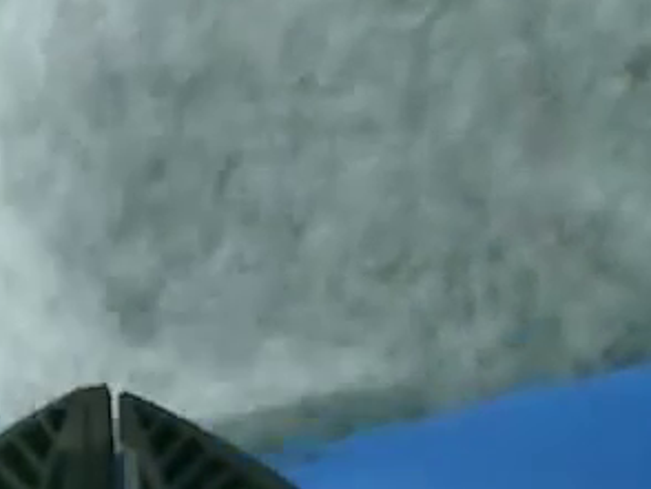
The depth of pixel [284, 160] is 0.158 meters.
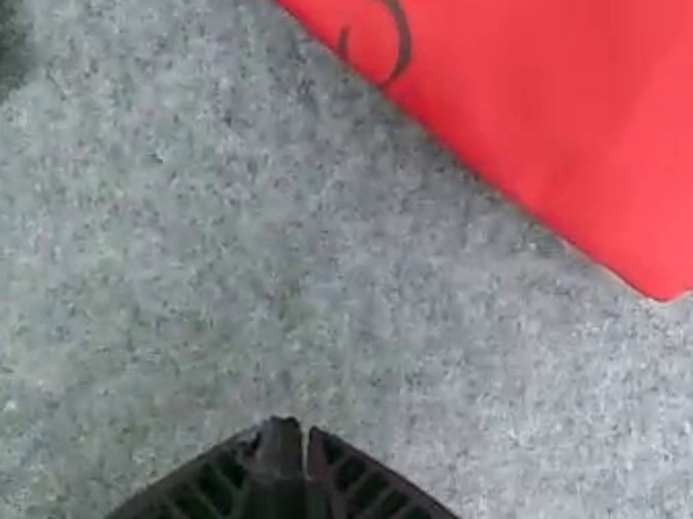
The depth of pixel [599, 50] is 0.209 meters.
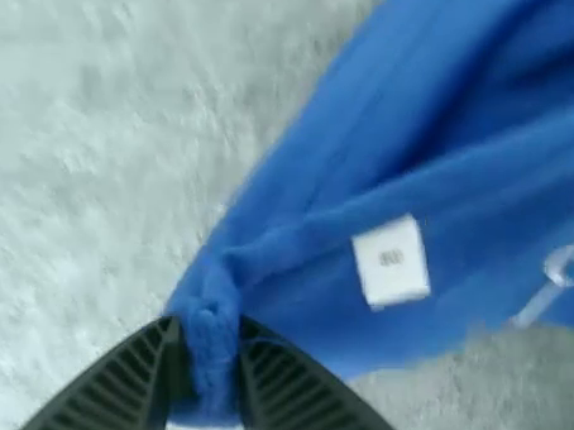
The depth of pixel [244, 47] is 0.211 meters.
